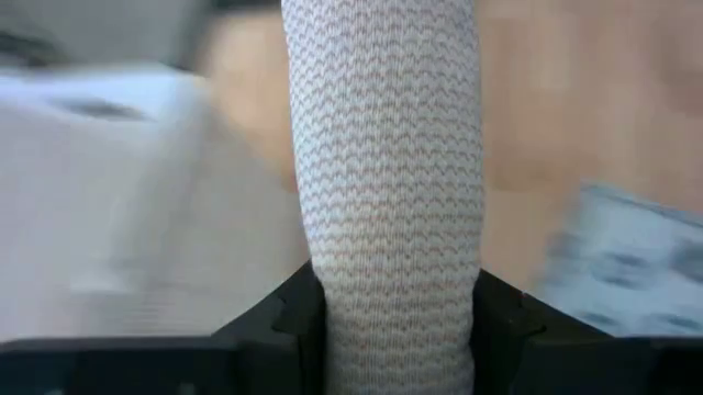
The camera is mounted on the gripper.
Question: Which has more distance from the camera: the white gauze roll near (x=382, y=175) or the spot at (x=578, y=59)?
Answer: spot at (x=578, y=59)

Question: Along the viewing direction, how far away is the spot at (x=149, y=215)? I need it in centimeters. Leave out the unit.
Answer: 19

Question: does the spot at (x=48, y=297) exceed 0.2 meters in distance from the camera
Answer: yes

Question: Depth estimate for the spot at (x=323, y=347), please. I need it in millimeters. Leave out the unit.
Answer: 77

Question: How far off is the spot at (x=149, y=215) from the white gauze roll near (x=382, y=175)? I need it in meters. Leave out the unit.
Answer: 0.16

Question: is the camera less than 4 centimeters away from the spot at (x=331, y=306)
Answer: no

